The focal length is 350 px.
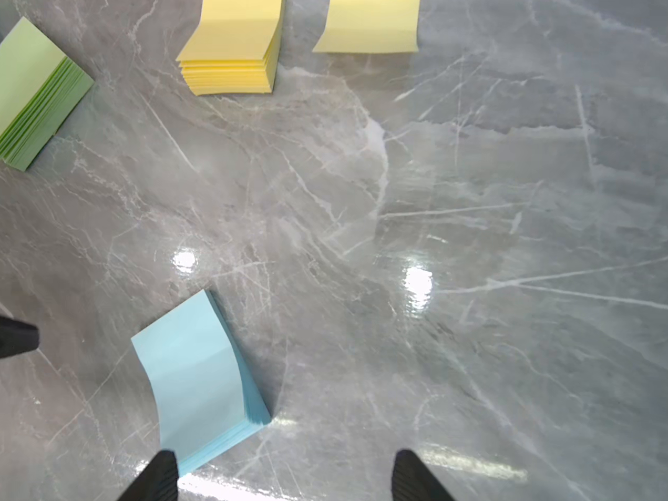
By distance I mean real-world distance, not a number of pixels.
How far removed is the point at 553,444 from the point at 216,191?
209 millimetres

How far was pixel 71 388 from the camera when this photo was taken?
0.636 ft

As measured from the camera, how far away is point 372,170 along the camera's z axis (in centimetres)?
20.1

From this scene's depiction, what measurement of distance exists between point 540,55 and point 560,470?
18.9 cm

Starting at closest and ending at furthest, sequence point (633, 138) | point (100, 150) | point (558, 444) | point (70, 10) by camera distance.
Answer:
point (558, 444) → point (633, 138) → point (100, 150) → point (70, 10)

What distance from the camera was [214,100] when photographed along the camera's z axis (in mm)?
217

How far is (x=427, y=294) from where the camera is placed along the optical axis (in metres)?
0.188

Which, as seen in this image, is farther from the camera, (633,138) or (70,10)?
(70,10)

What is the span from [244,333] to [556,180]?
0.175 m

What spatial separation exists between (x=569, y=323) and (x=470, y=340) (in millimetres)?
44

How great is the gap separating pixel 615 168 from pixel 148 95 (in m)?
0.263

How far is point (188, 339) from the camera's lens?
18.6cm

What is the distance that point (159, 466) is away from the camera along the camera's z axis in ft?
0.258

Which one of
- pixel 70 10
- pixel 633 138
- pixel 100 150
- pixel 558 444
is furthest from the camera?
pixel 70 10

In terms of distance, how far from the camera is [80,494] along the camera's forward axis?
0.183 m

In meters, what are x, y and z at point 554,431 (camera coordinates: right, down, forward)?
(0.099, 0.078, 0.175)

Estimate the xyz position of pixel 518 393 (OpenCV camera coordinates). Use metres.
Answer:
(0.085, 0.063, 0.178)

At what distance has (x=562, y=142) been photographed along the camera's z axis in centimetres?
19.6

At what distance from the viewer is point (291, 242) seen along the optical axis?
19.8 centimetres

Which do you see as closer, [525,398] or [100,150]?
[525,398]

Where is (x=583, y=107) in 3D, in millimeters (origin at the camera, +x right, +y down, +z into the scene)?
(122, -66, 198)

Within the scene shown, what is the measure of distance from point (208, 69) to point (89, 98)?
0.100 m

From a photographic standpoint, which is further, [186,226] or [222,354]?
[186,226]
